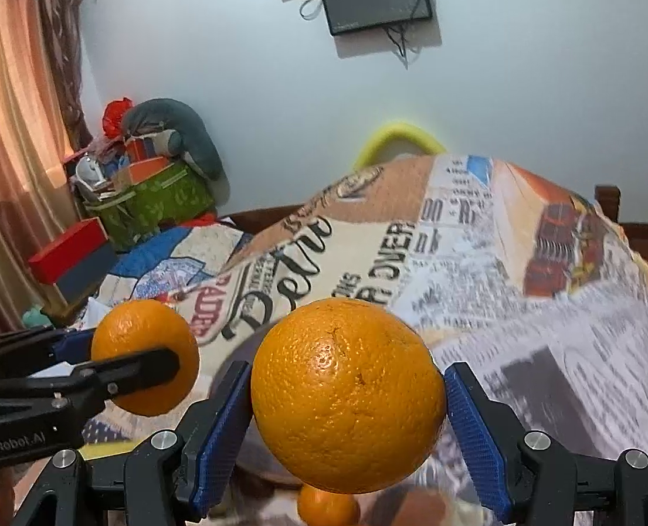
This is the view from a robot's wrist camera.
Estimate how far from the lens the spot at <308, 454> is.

About 91 millimeters

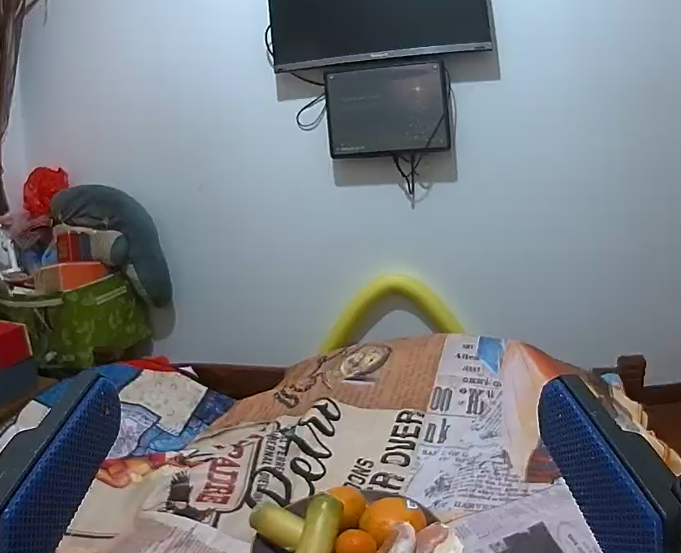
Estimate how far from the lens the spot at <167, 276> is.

About 1864 millimeters

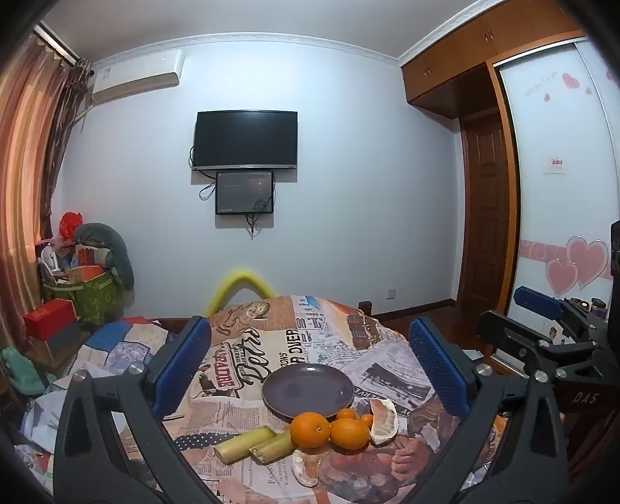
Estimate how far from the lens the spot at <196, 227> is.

About 1539 millimeters

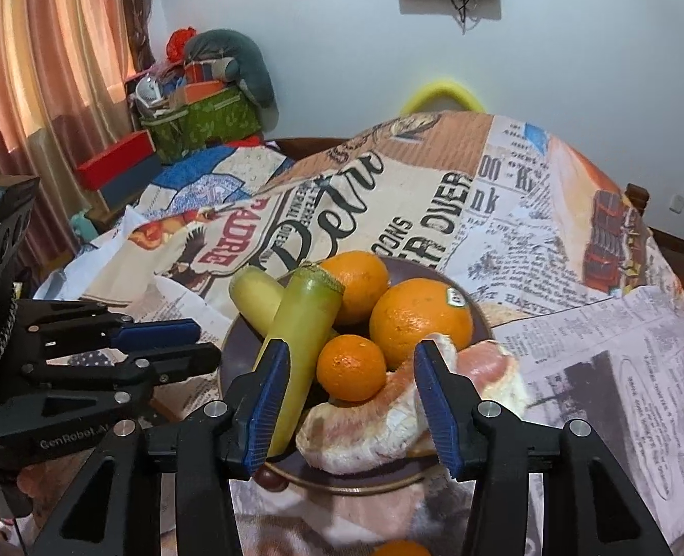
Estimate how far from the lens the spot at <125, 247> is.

About 385 millimeters

